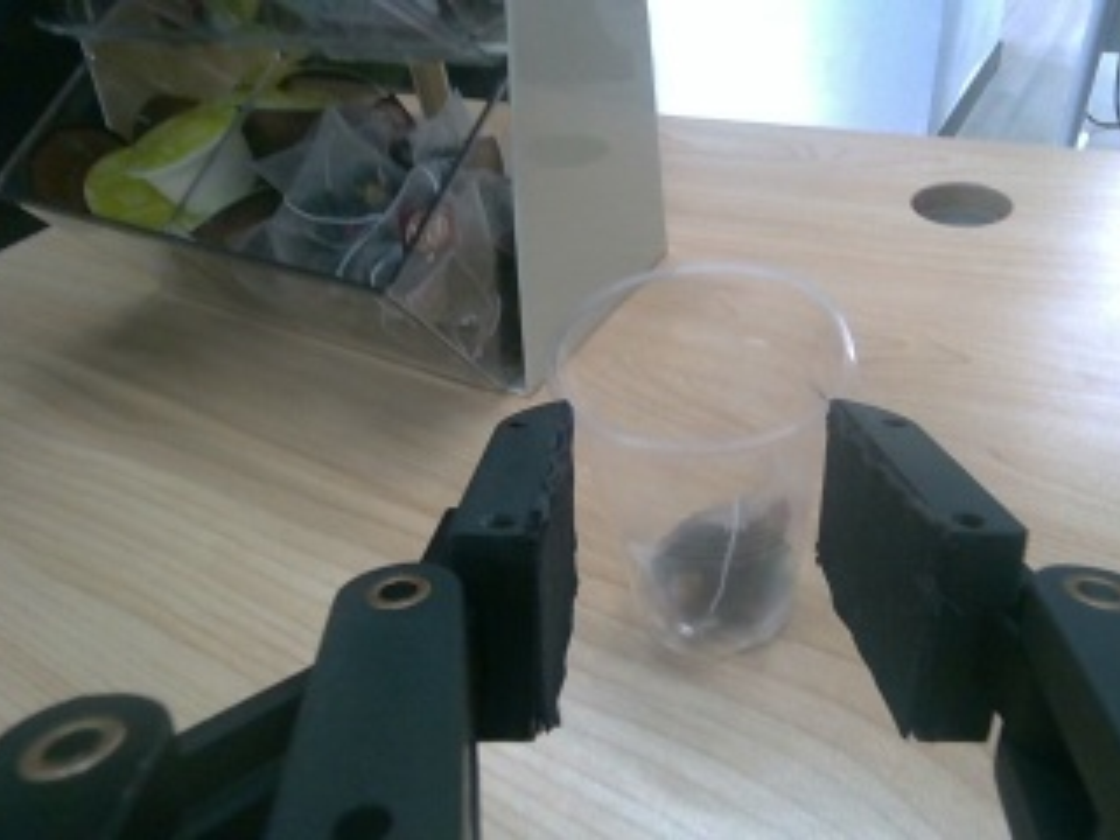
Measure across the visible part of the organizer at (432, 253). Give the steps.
Real size: about 29.9 cm
Edge pixels: (5, 196), (659, 196)
Apparent size = 659 - 5 = 654 px
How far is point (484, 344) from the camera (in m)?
0.296
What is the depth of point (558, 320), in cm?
32.0
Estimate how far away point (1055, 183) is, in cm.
40.0
